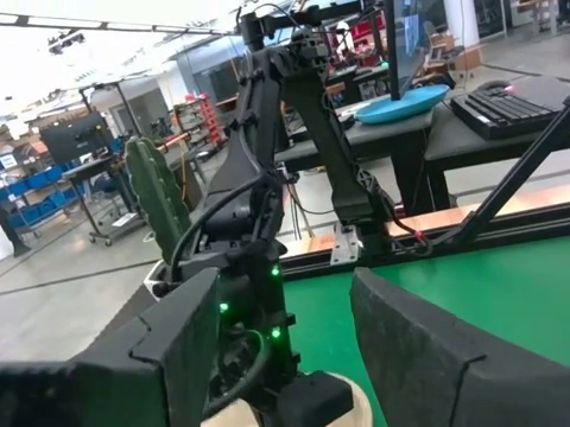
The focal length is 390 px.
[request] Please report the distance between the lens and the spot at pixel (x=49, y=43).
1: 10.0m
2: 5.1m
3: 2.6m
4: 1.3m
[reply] 2
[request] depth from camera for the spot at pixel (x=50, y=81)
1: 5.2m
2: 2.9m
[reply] 1
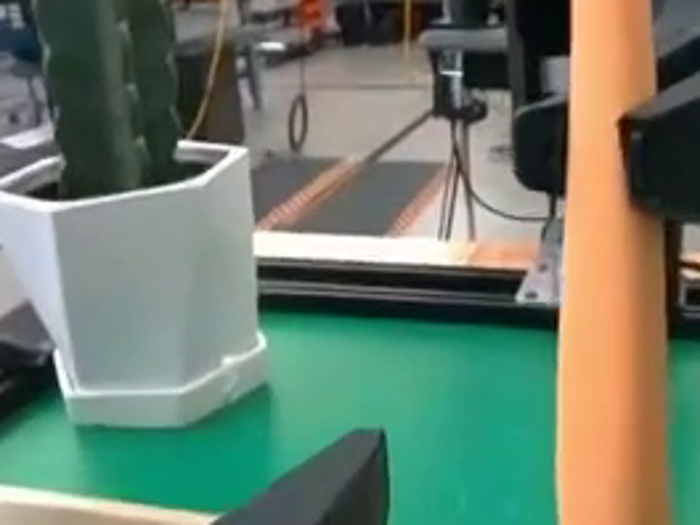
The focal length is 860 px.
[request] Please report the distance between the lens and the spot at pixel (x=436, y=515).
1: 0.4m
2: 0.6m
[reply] 1
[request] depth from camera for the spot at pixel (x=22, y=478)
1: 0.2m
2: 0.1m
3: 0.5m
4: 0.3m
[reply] 3
